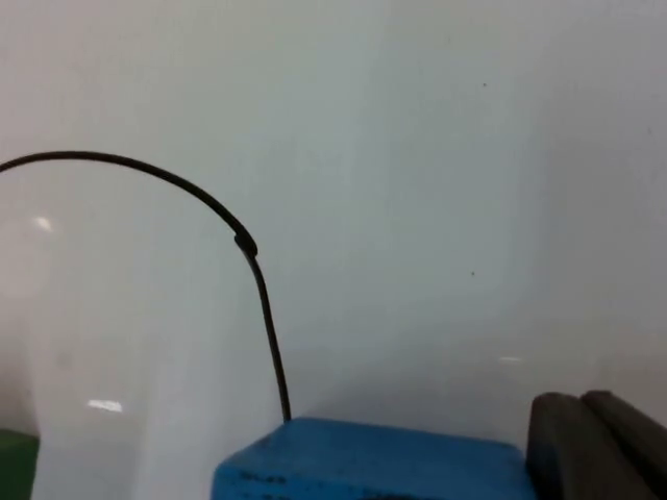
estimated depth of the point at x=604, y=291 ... 5.9 in.
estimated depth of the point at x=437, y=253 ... 6.3 in.
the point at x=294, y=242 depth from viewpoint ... 6.6 in.
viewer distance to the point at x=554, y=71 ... 6.3 in.
